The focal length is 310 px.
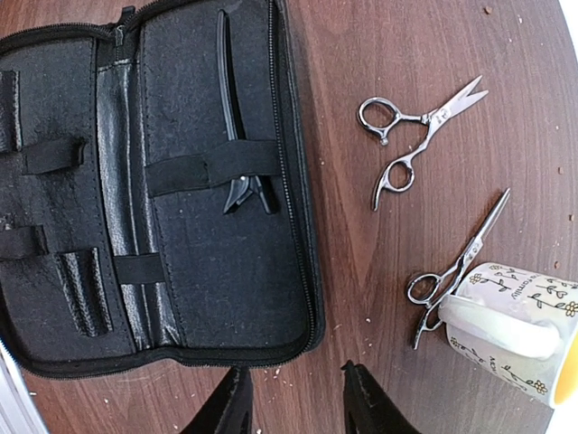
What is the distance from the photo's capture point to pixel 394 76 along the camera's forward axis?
8.04 inches

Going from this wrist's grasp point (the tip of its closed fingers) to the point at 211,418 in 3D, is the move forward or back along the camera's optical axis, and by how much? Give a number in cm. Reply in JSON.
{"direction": "back", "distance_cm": 3.1}

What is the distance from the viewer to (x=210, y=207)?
0.533ft

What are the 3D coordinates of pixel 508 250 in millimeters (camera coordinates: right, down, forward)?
(210, 34, 248)

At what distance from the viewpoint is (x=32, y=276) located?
0.139 metres

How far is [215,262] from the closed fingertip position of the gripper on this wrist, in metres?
0.091

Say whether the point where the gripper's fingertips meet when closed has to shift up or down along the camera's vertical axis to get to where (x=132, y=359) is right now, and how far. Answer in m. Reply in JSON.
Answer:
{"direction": "down", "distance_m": 0.039}

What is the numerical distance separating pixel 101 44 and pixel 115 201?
100 millimetres

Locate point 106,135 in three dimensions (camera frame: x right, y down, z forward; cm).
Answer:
(-10.9, -4.7, 15.1)

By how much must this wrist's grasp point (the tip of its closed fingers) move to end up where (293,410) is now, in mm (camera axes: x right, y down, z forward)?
(-2, 95, 110)

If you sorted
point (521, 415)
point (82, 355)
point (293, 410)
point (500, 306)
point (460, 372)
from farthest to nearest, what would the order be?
point (521, 415) > point (460, 372) > point (293, 410) > point (500, 306) > point (82, 355)

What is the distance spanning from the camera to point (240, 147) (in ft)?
0.499

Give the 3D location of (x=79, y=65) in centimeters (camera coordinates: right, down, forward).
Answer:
(-13.2, -9.2, 14.1)

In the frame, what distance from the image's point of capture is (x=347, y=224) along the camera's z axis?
0.662 ft

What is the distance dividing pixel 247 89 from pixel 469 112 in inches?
7.54

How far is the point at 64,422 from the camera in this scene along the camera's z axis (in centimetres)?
15.7

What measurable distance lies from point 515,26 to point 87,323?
1.602 ft

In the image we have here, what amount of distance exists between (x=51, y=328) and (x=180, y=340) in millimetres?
88

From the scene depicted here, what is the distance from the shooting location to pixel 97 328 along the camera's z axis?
154mm

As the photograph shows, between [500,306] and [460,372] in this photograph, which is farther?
[460,372]

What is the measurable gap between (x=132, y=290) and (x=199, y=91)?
12.3cm

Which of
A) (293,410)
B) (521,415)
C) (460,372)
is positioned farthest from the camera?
(521,415)

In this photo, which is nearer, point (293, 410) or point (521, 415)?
point (293, 410)

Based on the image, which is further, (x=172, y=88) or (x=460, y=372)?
(x=460, y=372)

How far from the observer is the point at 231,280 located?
16.6 cm

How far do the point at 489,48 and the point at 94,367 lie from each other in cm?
42.8

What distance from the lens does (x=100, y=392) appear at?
0.542ft
